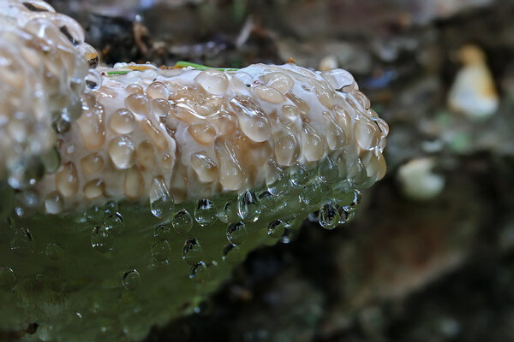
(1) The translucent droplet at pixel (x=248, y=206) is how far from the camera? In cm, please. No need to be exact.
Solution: about 12cm
